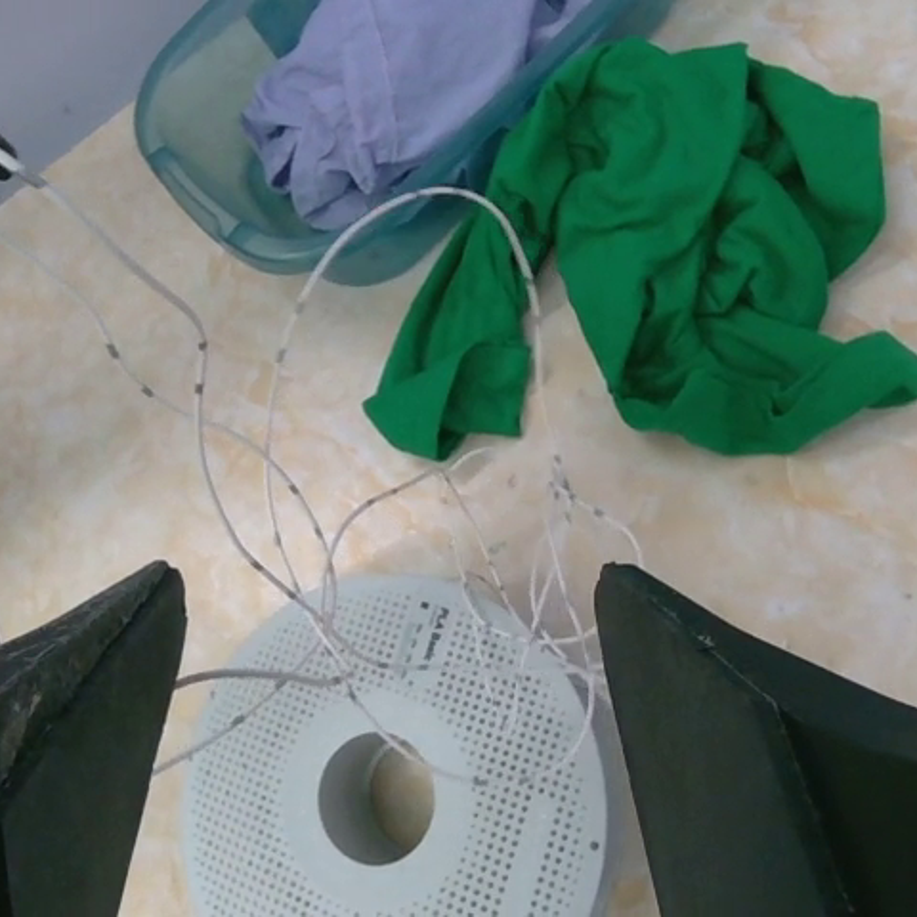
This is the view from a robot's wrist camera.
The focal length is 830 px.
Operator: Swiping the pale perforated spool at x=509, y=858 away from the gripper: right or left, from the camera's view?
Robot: Right
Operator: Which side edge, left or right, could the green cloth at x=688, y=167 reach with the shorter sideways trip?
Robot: Right
